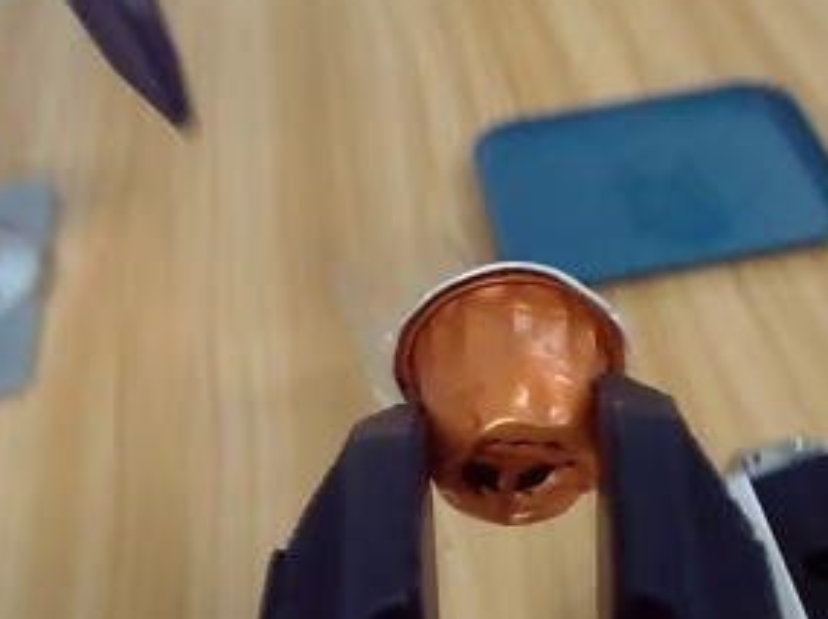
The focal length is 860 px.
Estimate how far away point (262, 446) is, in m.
0.487
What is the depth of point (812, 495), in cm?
20.7
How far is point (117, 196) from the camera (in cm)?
61.1
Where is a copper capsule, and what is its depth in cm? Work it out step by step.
Pixel: (501, 355)
Endpoints: (472, 514), (531, 265)
Size in the image = sqrt((531 - 472)^2 + (514 - 265)^2) = 256 px
Actual size: about 3.6 cm
Distance = focal length * actual size / size in the image = 860 * 3.6 / 256 = 12.1 cm
